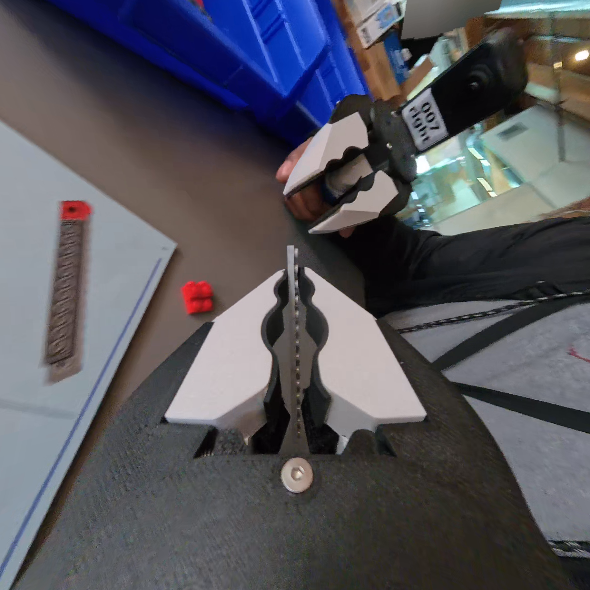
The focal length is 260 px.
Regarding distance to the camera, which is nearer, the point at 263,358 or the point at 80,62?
the point at 263,358

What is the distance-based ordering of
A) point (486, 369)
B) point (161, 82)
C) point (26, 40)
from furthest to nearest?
point (486, 369), point (161, 82), point (26, 40)

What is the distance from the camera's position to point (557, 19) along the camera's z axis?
3.772m

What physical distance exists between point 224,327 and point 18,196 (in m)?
0.097

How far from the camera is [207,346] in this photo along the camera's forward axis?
8.5cm

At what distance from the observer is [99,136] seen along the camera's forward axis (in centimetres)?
14.0

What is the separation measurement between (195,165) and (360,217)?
12.7cm

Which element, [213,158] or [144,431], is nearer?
[144,431]

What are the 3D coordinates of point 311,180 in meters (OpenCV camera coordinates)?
(0.010, -0.071, 0.164)

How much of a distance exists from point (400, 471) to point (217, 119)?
287 millimetres

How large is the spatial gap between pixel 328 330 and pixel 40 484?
0.341 ft

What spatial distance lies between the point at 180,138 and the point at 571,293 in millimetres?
387

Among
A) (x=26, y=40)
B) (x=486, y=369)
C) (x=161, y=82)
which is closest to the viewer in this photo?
(x=26, y=40)

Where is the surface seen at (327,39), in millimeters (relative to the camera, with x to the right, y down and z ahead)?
(28, -218, 227)

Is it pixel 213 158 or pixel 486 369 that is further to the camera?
pixel 486 369

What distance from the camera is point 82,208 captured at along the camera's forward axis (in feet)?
0.392

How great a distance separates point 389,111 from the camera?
0.226m

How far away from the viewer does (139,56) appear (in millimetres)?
186

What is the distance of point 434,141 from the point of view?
22.9 centimetres

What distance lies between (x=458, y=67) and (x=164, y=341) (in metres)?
0.264

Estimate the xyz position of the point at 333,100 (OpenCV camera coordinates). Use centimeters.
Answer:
(6.3, -31.8, 43.1)

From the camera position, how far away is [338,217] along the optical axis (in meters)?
0.170

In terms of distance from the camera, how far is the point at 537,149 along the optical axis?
4.703 meters
